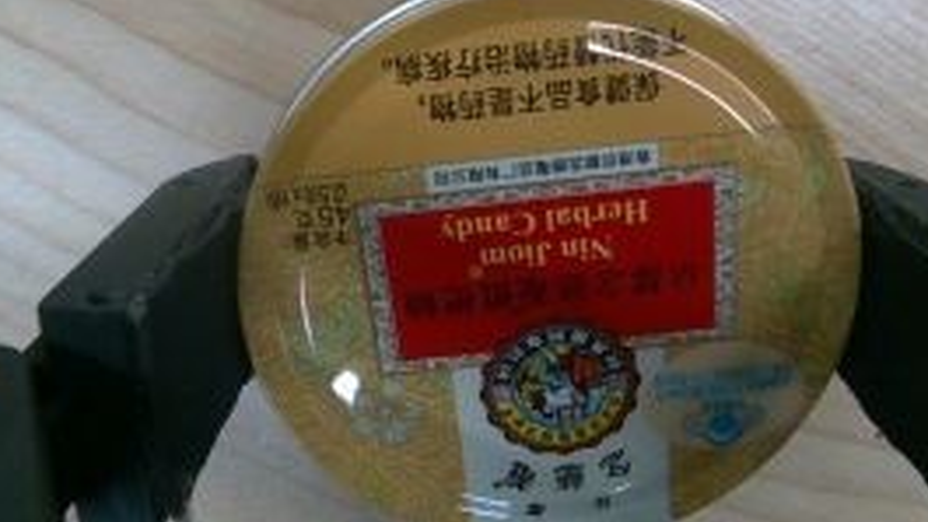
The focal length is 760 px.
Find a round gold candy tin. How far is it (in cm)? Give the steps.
Location: (551, 253)
Endpoints: (243, 259), (856, 259)
Size in pixels = 856 − 243 = 613 px
Physical size ≈ 5.8 cm
Distance = focal length × physical size / size in pixels = 760 × 5.8 / 613 = 7.2 cm
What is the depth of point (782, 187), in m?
0.070
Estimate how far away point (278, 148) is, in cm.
6.8
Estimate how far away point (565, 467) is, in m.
0.084
